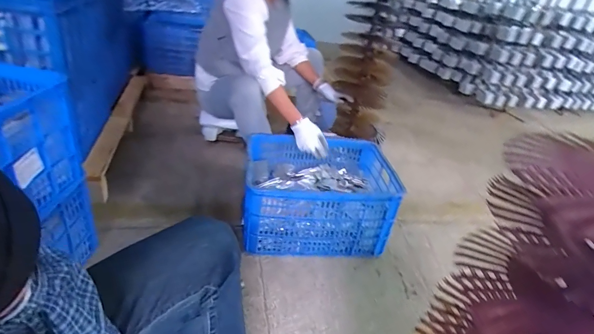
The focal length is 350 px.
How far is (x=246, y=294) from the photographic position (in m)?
0.962

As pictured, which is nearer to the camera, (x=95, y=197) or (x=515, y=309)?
(x=515, y=309)

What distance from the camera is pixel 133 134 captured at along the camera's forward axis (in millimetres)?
1444

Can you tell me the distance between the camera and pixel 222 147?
61.48 inches

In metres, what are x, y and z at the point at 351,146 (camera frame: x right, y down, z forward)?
(0.204, -0.078, 1.312)

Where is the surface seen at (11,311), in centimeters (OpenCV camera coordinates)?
(-22.9, 11.6, 28.1)

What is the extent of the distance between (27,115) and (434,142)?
1.809 meters

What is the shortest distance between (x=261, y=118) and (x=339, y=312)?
80.0 cm

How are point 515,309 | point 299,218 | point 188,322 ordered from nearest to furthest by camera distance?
point 515,309 < point 188,322 < point 299,218

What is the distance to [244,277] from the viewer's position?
3.283ft

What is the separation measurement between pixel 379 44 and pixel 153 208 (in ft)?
3.677

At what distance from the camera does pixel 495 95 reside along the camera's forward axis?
240.2 centimetres

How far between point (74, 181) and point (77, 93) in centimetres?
41.2

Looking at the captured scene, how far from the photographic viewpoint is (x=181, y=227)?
1.699 feet

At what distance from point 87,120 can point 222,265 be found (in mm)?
971

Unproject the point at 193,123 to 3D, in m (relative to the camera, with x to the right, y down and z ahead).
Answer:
(-0.501, -0.211, 1.704)

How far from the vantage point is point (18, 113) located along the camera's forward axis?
26.34 inches

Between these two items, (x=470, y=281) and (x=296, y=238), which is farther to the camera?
(x=296, y=238)

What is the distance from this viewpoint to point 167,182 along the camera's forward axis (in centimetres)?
132.8

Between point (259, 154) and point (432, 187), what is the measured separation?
3.600 feet

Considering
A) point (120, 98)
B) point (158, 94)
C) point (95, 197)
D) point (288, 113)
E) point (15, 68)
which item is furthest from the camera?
point (158, 94)

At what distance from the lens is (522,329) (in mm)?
402

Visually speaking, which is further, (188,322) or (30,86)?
(30,86)
